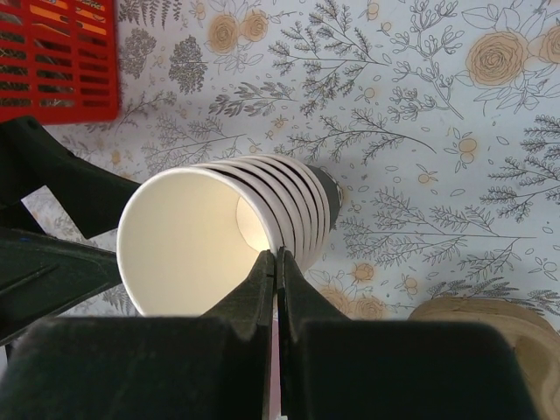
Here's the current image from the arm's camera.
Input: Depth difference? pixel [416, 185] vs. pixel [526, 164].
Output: Around 4.1 centimetres
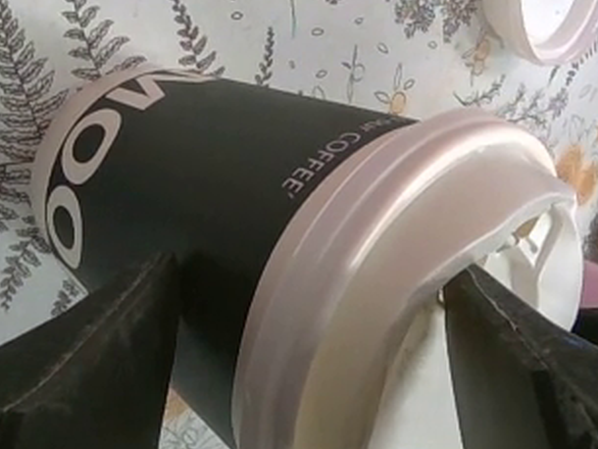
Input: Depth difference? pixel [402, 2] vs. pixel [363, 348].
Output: Around 15.8 centimetres
